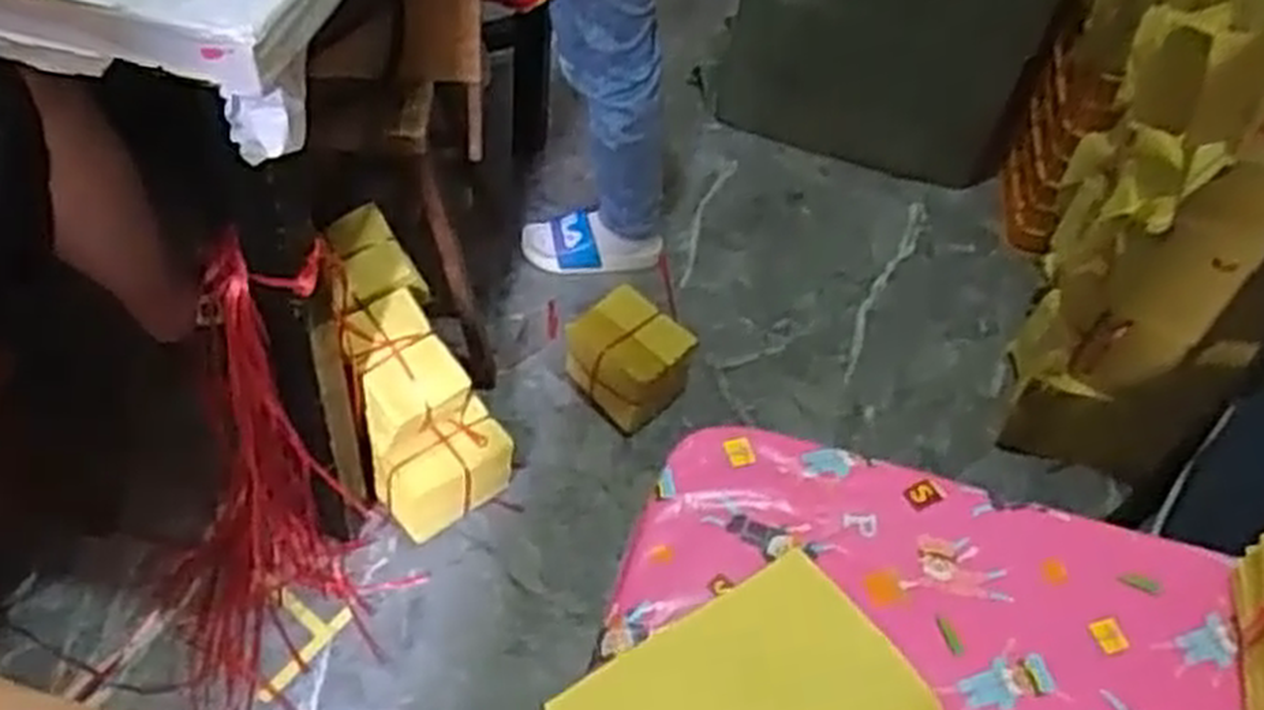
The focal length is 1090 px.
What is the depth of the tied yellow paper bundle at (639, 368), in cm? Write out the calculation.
Edges: (584, 310), (674, 400)
Physical size ≈ 19.3 cm
Apparent size = √((674 − 584)² + (400 − 310)²) = 127 px
Depth = focal length × physical size ÷ apparent size = 1090 × 19.3 ÷ 127 = 165.6 cm
